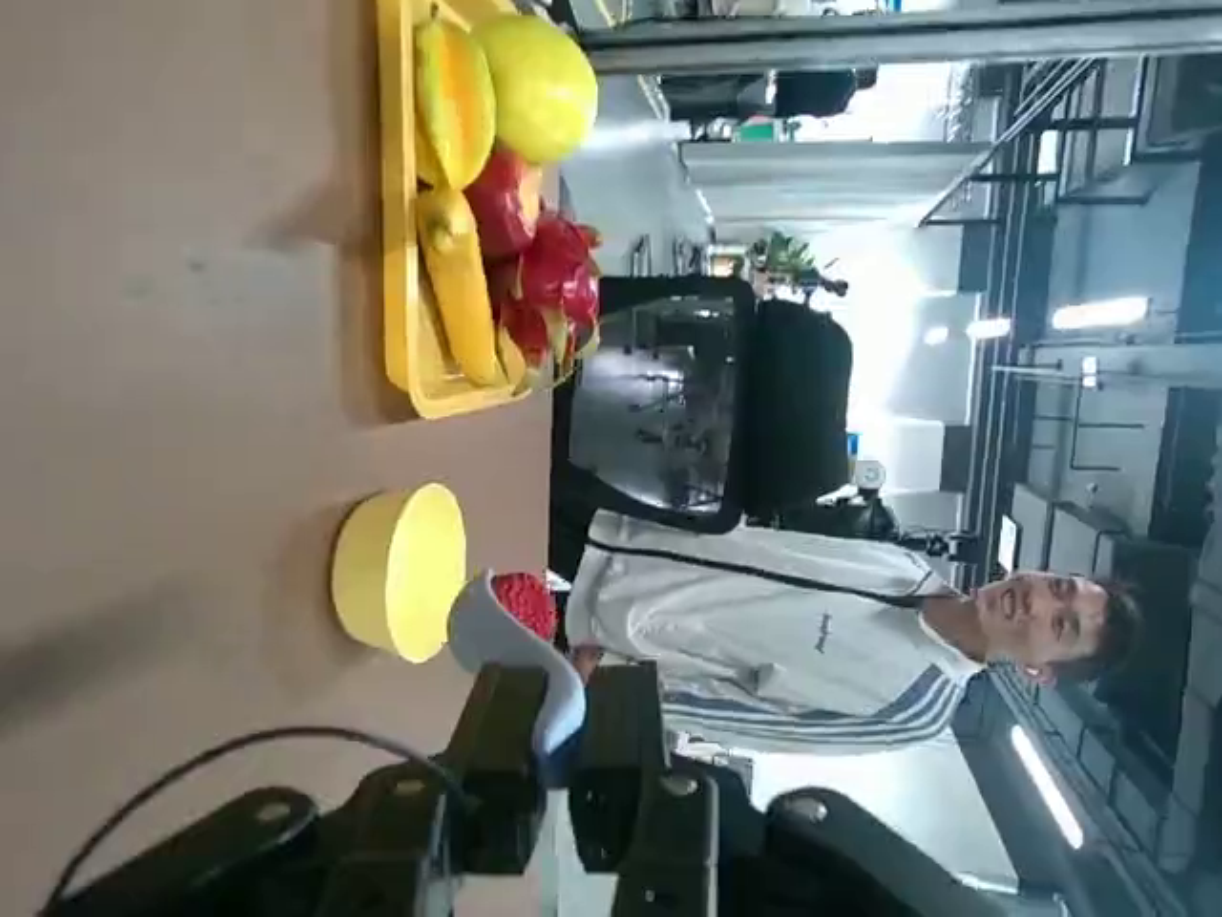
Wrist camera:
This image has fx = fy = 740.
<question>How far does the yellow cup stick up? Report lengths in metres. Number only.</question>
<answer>0.049</answer>
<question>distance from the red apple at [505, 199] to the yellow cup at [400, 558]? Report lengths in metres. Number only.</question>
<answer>0.268</answer>
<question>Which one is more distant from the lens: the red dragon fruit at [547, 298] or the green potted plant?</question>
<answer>green potted plant</answer>
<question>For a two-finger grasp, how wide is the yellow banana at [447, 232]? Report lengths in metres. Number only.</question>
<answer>0.038</answer>
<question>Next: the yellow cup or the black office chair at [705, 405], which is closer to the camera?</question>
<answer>yellow cup</answer>
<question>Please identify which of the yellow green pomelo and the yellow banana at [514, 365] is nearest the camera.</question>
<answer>yellow green pomelo</answer>
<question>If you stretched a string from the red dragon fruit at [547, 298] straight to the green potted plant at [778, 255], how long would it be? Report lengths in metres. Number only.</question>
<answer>6.066</answer>
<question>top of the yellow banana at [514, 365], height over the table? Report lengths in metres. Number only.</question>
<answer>0.050</answer>
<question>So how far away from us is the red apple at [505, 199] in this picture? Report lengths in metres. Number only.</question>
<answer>0.537</answer>
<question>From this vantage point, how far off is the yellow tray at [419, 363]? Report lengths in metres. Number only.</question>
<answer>0.554</answer>
